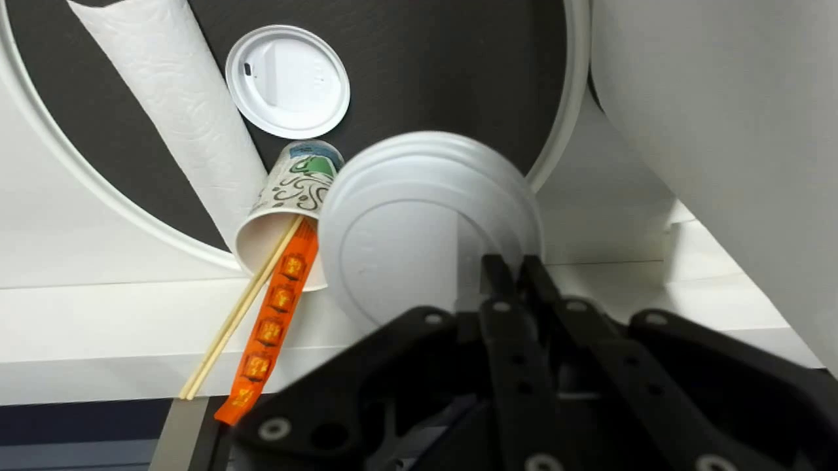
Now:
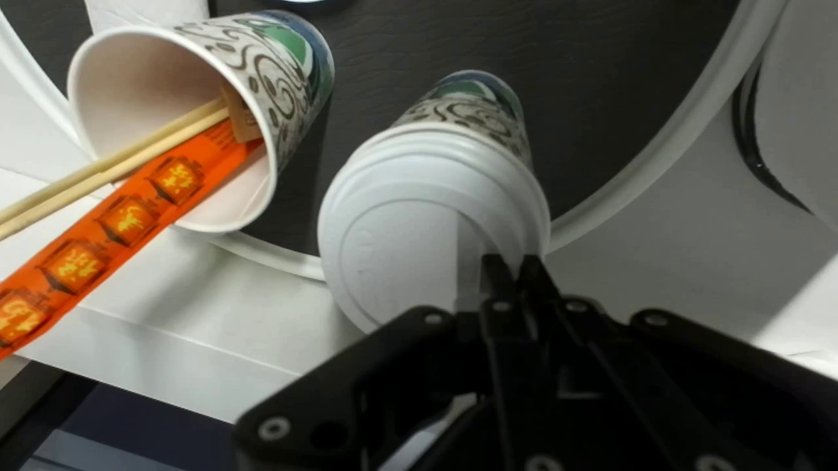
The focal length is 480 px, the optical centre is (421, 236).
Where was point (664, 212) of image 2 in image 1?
[578, 165]
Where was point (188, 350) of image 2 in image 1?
[314, 355]
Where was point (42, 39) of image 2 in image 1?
[155, 202]
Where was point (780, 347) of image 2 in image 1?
[688, 218]
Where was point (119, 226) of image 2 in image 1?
[280, 304]
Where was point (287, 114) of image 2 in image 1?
hidden
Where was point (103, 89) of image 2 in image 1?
[246, 238]
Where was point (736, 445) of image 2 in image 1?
on the gripper
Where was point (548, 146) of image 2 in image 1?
hidden
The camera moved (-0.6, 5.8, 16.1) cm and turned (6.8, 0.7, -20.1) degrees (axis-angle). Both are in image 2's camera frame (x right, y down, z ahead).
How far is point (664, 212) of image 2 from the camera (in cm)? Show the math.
In image 1: (578, 165)
Lens distortion: small
With the camera's turn undone = (578, 165) rotated by (-6.8, -0.7, 20.1) degrees = (576, 278)
Parallax in x = 576 - 664 = -88 px
Pixels from centre = 576 - 421 = 155 px
Depth = (focal length * move right - pixels from centre * move ahead) / parallax = (480 * (-0.6) - 155 * 16.1) / (-88) = (-288 - 2495.5) / (-88) = -2783.5 / (-88) = 31.6 cm
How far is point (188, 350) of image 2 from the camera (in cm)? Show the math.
In image 1: (314, 355)
Lens distortion: small
With the camera's turn undone = (314, 355) rotated by (-6.8, -0.7, 20.1) degrees = (259, 369)
Parallax in x = 259 - 188 = 71 px
Pixels from centre = 259 - 421 = -162 px
Depth = (focal length * move right - pixels from centre * move ahead) / parallax = (480 * (-0.6) - (-162) * 16.1) / 71 = (-288 - (-2608.2)) / 71 = 2320.2 / 71 = 32.7 cm
